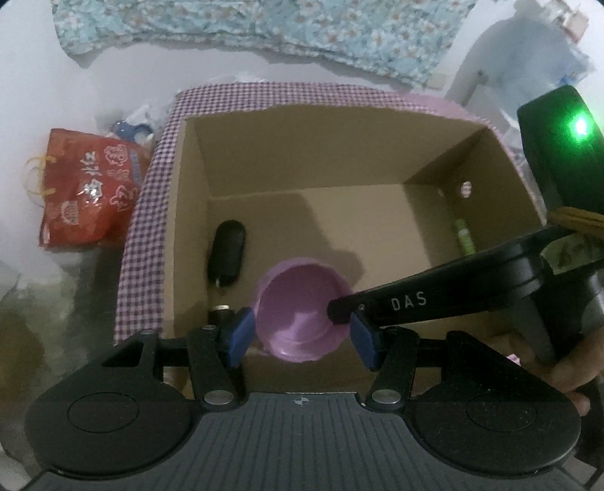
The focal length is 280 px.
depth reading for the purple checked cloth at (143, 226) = 0.266 m.
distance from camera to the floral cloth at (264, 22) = 0.594 m.
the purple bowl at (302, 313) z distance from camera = 0.164 m.
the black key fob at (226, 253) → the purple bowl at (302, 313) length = 0.111 m.
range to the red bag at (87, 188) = 0.485 m.
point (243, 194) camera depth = 0.291 m.
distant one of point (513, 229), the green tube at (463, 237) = The green tube at (463, 237).
